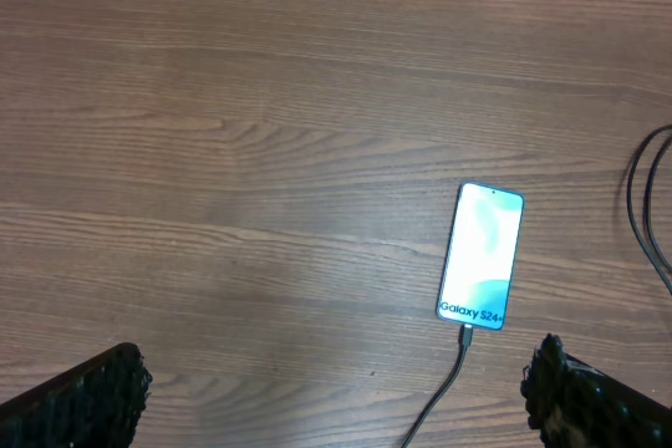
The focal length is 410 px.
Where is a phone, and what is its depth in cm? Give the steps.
Pixel: (485, 229)
Edges: (469, 323), (494, 188)
Apparent size = √((494 − 469)² + (323 − 188)²) = 137 px
Physical size ≈ 15.6 cm
Depth = focal length × physical size ÷ apparent size = 410 × 15.6 ÷ 137 = 46.7 cm
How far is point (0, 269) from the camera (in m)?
0.43
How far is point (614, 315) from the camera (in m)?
0.46
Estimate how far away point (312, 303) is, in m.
0.44
